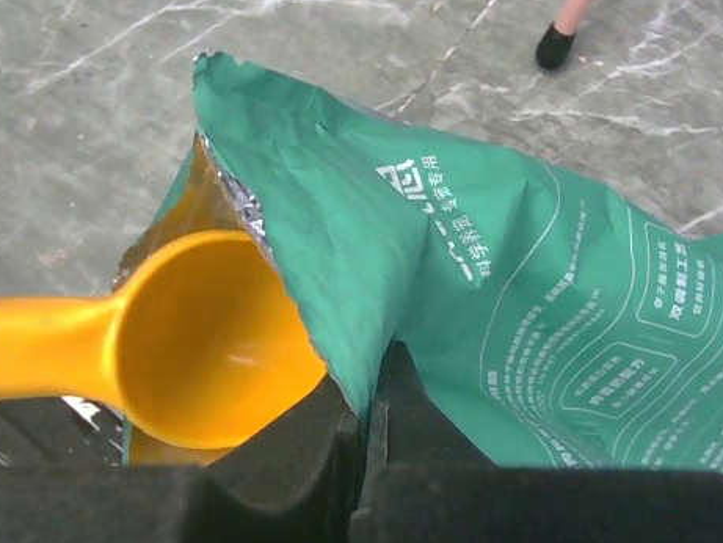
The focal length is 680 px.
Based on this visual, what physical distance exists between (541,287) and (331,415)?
0.302ft

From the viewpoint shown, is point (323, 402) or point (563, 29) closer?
point (323, 402)

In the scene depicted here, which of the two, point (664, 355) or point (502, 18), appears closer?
point (664, 355)

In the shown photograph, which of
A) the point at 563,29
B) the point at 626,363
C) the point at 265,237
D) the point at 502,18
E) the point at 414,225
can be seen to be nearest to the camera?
the point at 265,237

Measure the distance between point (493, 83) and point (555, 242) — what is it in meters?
0.281

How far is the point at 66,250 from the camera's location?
444 mm

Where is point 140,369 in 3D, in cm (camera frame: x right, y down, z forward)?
(-5.6, 2.5, 17.7)

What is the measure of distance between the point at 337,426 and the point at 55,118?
1.388ft

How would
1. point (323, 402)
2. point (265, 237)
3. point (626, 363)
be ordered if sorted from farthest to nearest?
point (626, 363), point (265, 237), point (323, 402)

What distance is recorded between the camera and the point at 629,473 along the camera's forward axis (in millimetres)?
32

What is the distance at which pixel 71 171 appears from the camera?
448 mm

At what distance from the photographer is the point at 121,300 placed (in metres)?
0.172

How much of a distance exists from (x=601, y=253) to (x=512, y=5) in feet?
0.993

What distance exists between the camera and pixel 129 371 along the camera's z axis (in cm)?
17.4

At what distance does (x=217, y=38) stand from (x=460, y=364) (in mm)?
348

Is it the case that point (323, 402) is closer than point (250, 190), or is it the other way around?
point (323, 402)

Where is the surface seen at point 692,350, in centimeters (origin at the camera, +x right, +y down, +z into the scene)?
(9.6, 2.3, 19.1)

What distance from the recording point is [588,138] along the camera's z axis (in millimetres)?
422

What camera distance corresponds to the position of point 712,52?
1.378 feet

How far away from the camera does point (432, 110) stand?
0.432 meters

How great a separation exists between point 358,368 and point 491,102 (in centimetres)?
35.0

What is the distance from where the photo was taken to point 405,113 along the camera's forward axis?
17.05 inches

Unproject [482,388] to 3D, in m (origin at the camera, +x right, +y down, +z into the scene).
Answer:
(0.031, 0.030, 0.174)
